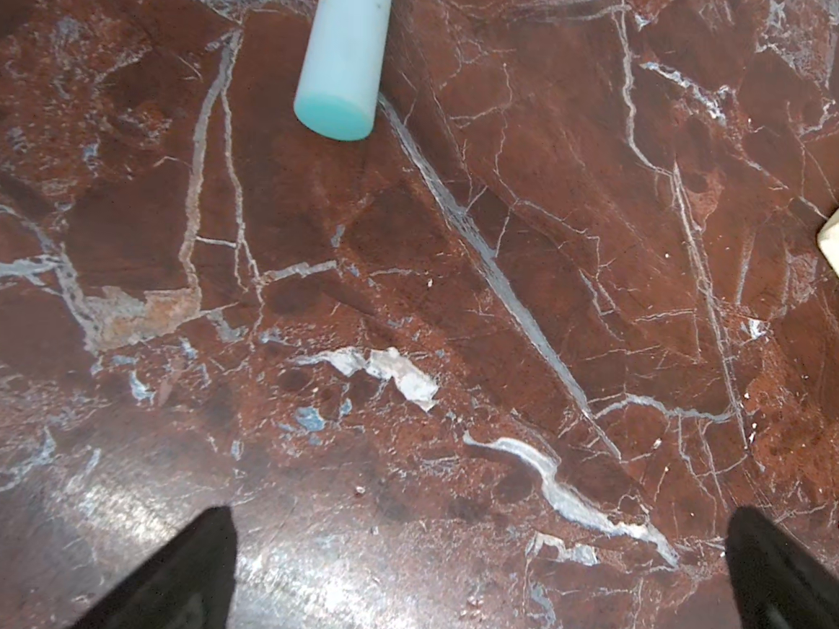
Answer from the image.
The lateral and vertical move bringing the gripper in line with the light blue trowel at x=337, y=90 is 1.8 in left and 2.5 in up.
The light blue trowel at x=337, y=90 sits 6.0 in from the camera.
